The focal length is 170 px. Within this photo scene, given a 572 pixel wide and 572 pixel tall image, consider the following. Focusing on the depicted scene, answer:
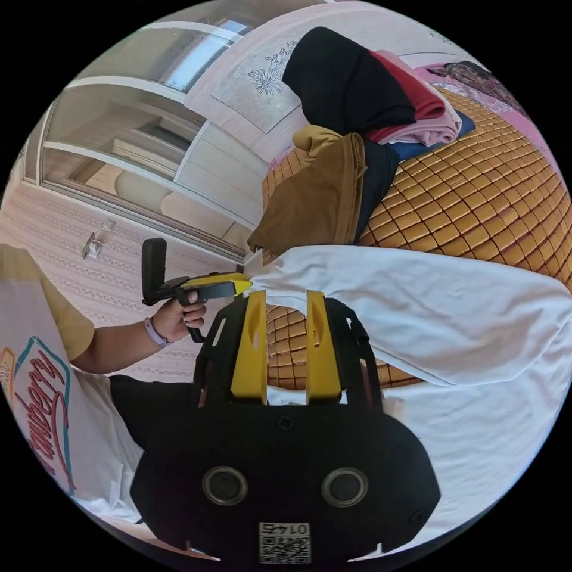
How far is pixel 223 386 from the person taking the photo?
5.8 cm

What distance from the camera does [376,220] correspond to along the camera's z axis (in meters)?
0.211

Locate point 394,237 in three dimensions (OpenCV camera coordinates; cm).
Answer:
(14.3, -7.2, 18.9)

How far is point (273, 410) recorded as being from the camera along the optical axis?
0.047 m

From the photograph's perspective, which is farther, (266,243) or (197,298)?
(266,243)

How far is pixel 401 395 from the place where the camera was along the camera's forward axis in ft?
0.455

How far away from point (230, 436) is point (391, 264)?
22.4 centimetres

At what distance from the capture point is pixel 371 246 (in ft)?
0.687

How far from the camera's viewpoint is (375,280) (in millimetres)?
197

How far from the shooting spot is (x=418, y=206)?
6.58 inches

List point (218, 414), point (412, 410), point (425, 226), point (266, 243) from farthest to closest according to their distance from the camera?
1. point (266, 243)
2. point (425, 226)
3. point (412, 410)
4. point (218, 414)

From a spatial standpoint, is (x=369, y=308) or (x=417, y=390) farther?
(x=369, y=308)

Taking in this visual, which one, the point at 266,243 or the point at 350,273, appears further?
the point at 266,243

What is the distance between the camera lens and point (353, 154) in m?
0.158

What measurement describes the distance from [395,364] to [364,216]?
0.633 feet

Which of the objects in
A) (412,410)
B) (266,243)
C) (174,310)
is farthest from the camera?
(266,243)

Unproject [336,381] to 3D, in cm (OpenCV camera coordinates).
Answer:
(2.0, 3.7, 6.1)

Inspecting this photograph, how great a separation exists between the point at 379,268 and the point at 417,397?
0.534ft

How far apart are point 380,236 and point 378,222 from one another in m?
0.025

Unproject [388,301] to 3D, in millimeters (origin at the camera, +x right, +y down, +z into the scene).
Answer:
(123, 13, 181)

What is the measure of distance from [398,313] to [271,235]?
0.261 meters

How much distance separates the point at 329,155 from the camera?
18.2 centimetres
